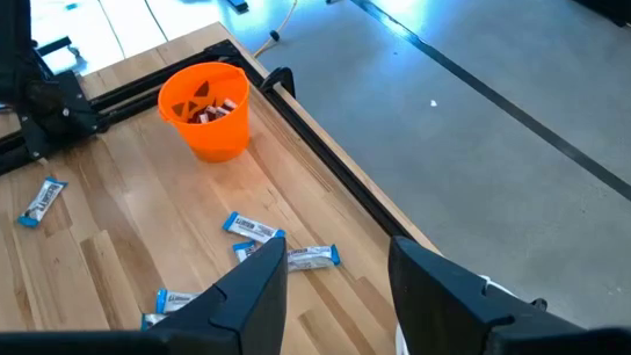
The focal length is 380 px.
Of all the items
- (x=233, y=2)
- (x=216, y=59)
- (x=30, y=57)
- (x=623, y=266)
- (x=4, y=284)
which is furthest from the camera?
(x=233, y=2)

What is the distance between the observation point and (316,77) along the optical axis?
2.10m

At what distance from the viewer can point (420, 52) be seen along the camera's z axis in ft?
7.21

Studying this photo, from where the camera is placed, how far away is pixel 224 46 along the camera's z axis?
826mm

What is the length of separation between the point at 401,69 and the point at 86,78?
167.7cm

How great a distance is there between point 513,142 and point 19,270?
1.89 meters

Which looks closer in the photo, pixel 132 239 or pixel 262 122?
pixel 132 239

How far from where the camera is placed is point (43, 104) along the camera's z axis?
2.027 feet

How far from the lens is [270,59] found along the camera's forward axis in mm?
2203

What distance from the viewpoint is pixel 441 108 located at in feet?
6.35

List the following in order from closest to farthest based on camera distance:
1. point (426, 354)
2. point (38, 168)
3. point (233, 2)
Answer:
point (426, 354) < point (38, 168) < point (233, 2)

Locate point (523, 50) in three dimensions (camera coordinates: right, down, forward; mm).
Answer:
(1191, -727, 2182)

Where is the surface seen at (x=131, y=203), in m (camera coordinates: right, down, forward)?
(-0.311, 0.044, 0.626)

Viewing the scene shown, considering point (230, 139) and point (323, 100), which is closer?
point (230, 139)

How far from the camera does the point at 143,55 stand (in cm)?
85.5

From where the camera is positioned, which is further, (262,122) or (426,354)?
(262,122)

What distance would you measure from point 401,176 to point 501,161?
1.535ft

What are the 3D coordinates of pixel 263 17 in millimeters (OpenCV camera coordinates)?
(-337, -1033, 2453)

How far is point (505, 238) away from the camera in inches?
59.51

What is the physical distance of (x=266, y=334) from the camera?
75mm

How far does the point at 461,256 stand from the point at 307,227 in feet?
3.54

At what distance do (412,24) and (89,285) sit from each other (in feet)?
7.61

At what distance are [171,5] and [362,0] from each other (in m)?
1.31
